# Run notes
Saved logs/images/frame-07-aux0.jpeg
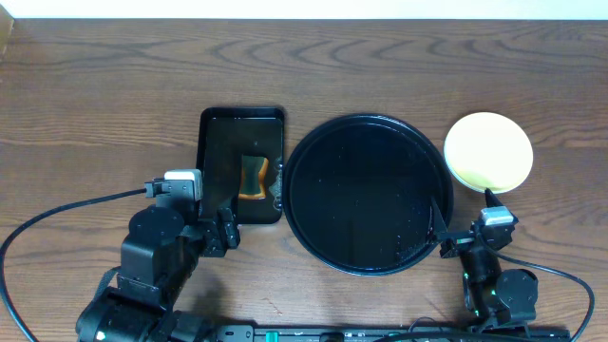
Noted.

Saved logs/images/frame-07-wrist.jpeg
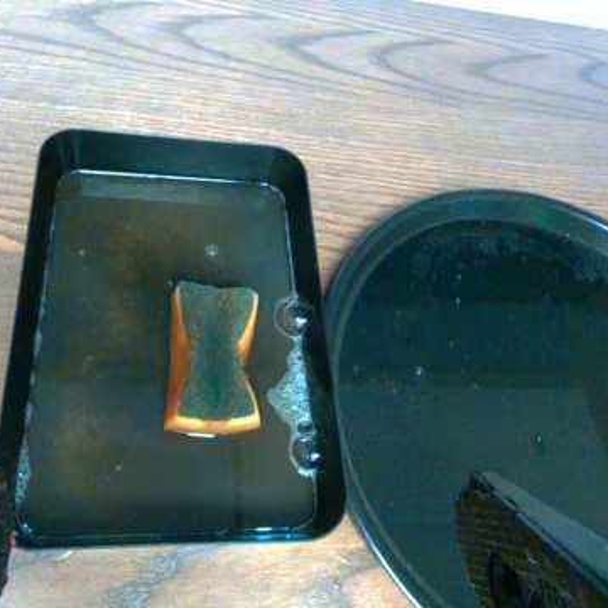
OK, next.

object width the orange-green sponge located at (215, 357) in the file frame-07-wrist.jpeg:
48 millimetres
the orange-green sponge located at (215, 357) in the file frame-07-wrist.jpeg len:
93 millimetres
